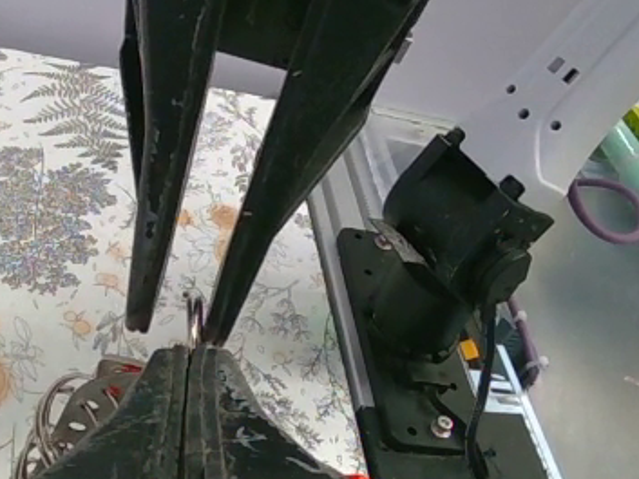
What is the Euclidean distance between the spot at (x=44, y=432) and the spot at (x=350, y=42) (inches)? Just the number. 13.2
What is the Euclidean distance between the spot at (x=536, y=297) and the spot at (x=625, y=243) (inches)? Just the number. 4.7
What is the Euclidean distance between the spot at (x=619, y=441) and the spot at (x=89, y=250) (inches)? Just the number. 15.3
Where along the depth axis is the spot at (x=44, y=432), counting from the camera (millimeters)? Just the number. 404
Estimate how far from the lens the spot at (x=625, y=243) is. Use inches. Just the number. 28.3
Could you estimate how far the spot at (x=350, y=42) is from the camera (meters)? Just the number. 0.143
